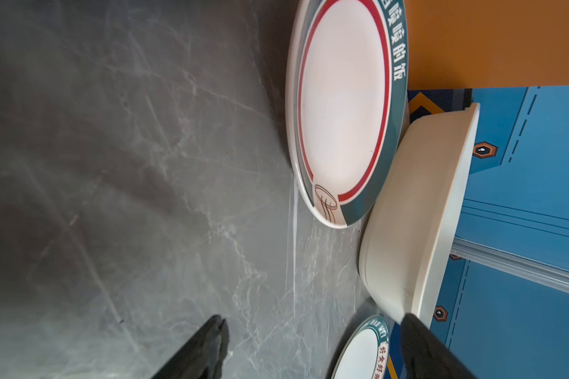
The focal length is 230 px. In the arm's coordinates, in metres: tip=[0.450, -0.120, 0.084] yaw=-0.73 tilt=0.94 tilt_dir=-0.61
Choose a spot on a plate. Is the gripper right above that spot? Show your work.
Plate: pixel (346, 79)
Where the gripper would land: (211, 263)
Offset right in the picture ≈ 0.140 m
Offset up in the picture ≈ 0.098 m
Picture right, in the arm's axes = (cos(yaw), sin(yaw)) = (cos(-0.73), sin(-0.73)) = (0.745, -0.667)
Picture up, in the arm's axes = (-sin(yaw), cos(yaw)) = (0.667, 0.745)
Move = offset right × picture right + offset up × picture up = 0.140 × (0.745, -0.667) + 0.098 × (0.667, 0.745) = (0.170, -0.020) m
Goal = tip + move = (0.450, -0.120) + (0.170, -0.020) = (0.620, -0.140) m
Length of the move = √(0.170² + (-0.020)²) = 0.171 m
Lined up (within 0.02 m)? 0.171 ≥ 0.02, so no
